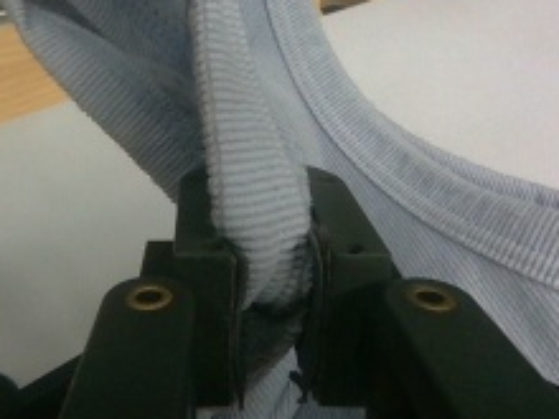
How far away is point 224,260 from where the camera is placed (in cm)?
8.2

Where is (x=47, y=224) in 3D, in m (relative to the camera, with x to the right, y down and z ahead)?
(-0.126, 0.008, 0.285)

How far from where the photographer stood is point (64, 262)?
0.912 ft

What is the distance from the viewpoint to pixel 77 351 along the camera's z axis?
0.26 m

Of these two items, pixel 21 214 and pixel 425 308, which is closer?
pixel 425 308

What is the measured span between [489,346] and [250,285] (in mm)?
36

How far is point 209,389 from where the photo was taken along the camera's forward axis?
0.269 feet

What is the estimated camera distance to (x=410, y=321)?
0.233 ft

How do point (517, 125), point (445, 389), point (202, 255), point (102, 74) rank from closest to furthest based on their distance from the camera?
point (445, 389)
point (202, 255)
point (102, 74)
point (517, 125)

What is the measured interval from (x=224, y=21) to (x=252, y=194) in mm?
30

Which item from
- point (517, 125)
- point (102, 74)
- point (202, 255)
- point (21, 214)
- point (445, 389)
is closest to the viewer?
point (445, 389)

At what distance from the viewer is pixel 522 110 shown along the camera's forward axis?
0.41 meters

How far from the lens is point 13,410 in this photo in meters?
0.06

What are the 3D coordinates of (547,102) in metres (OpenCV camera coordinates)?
(0.189, -0.077, 0.420)

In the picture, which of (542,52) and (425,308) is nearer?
(425,308)

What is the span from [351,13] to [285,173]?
0.36 meters

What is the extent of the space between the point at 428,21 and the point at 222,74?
387mm

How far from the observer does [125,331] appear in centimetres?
6.6

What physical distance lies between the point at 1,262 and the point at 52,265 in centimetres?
2.6

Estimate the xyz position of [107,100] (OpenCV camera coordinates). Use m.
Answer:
(-0.041, -0.026, 0.126)

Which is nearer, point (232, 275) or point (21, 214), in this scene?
point (232, 275)

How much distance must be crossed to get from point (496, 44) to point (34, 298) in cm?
37.7

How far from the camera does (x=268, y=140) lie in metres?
0.09
